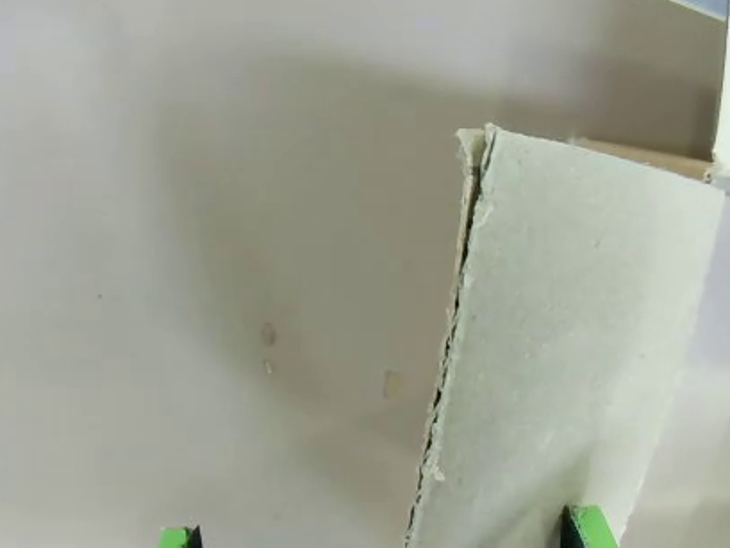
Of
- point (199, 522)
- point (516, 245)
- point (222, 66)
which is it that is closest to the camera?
point (516, 245)

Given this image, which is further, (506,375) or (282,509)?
(282,509)

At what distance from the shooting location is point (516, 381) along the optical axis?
0.12m

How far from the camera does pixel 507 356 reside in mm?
114

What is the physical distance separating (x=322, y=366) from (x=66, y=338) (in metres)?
0.11

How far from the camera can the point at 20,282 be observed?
249 mm

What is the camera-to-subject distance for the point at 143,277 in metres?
0.26

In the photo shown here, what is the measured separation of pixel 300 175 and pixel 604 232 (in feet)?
0.51

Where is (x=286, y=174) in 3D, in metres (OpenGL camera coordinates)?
(-0.030, 0.039, -0.251)

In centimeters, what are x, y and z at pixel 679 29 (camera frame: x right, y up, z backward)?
(14.0, 11.1, -25.2)

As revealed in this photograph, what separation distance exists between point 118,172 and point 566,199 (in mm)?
189

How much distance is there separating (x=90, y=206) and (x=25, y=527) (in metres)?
0.17

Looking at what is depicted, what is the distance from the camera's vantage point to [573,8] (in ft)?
0.81

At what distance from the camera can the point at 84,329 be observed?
0.26 m

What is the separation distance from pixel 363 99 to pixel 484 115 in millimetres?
49

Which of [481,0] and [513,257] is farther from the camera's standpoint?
[481,0]

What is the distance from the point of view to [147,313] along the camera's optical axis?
259mm

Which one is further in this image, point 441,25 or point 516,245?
point 441,25

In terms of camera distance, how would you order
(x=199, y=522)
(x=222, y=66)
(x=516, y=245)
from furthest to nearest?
(x=199, y=522) > (x=222, y=66) > (x=516, y=245)

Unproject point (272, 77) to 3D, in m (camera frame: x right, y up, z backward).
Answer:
(-0.035, 0.076, -0.241)

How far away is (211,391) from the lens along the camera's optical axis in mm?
271

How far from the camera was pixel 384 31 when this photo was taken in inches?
9.50

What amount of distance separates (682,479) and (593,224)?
26.1cm
